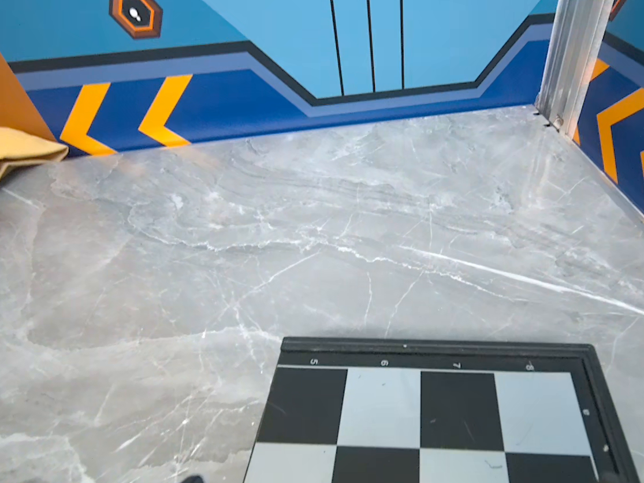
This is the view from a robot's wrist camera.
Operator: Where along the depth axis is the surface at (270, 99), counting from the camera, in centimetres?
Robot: About 48.4 cm
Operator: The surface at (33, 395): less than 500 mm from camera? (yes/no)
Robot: Yes
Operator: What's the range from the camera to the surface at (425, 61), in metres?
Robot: About 0.454 m
